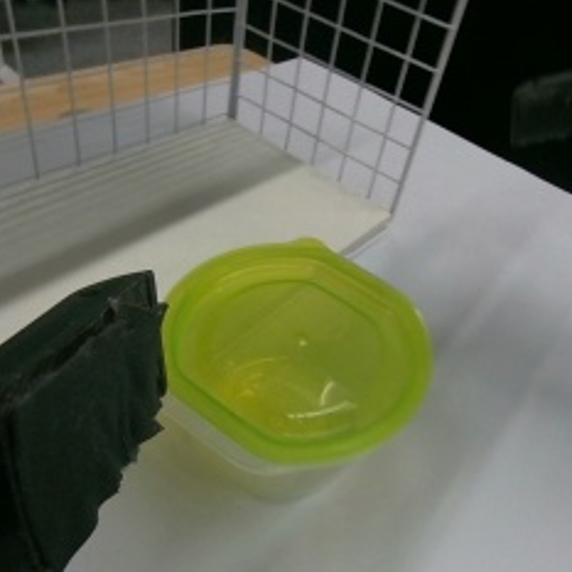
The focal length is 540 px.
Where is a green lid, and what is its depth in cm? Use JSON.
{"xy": [298, 344], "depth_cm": 21.4}
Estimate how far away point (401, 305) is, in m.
0.231
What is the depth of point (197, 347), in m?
0.193
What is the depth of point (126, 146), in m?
0.347
